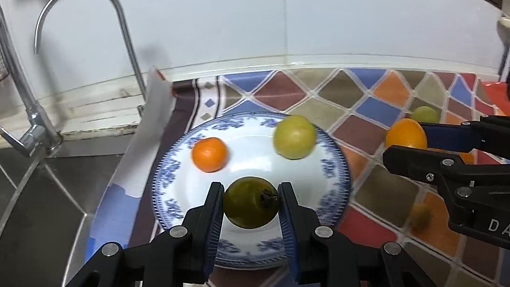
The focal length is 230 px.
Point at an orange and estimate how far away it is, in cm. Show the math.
Location: (210, 152)
Edge pixels: (192, 158), (227, 151)
Size in pixels = sqrt((227 - 192)^2 + (158 - 151)^2) = 36 px
True size ≈ 4.1 cm
Depth = focal length * true size / size in pixels = 230 * 4.1 / 36 = 26.2 cm
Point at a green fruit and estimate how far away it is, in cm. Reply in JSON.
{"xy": [252, 203], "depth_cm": 10.4}
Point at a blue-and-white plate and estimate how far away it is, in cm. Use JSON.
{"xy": [320, 180], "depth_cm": 23.7}
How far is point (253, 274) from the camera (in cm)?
17.1
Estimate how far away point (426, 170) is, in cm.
10.0
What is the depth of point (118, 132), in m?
0.37
